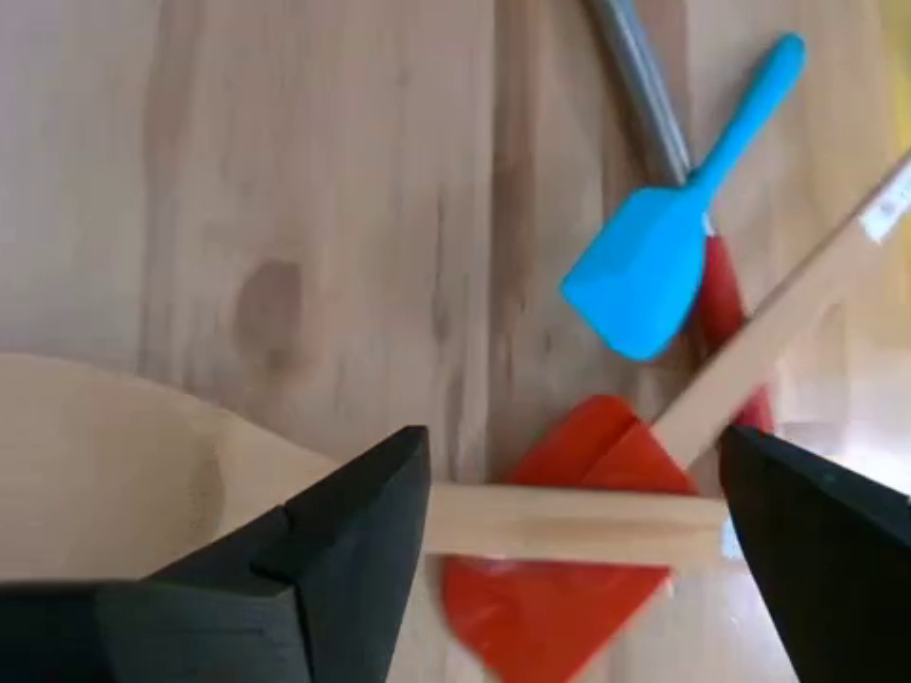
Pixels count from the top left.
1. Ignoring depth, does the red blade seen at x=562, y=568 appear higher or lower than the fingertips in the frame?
Lower.
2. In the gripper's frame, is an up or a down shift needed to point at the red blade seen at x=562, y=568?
Down.
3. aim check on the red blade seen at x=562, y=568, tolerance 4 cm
No.
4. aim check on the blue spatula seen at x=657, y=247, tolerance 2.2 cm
No.
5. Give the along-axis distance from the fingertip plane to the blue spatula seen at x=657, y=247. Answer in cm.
9.1 cm.
